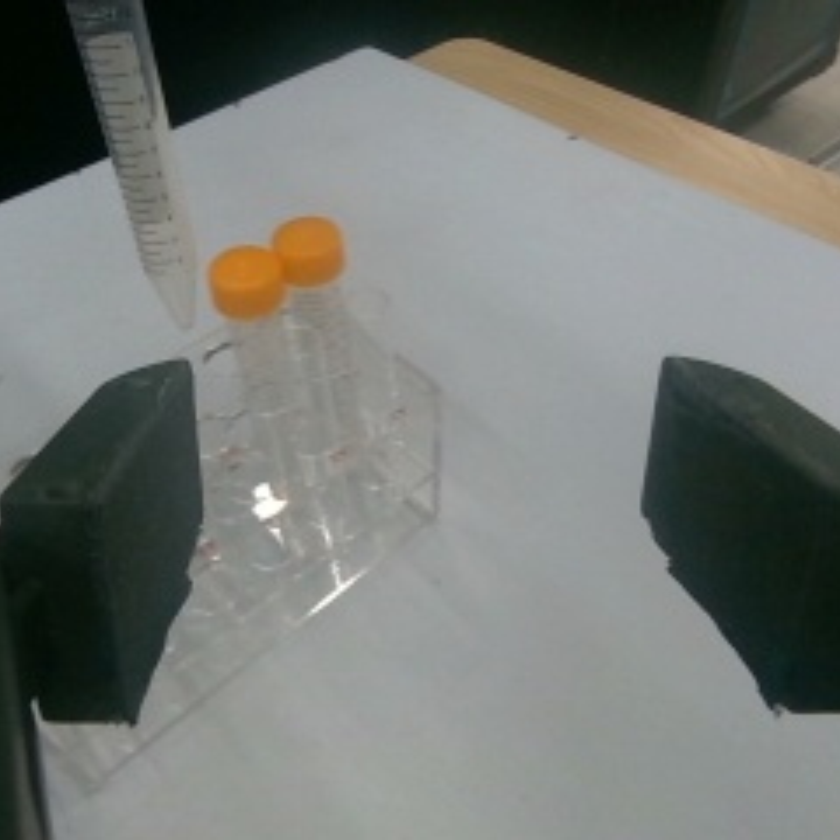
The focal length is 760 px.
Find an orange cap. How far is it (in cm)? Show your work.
Pixel: (306, 236)
Endpoints: (278, 252), (344, 252)
Apparent size = 344 - 278 = 66 px
True size: about 1.9 cm
Distance from the camera = focal length * true size / apparent size = 760 * 1.9 / 66 = 21.9 cm
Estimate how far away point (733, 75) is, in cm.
147.4
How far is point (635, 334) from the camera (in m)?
0.358
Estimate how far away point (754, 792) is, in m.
0.226
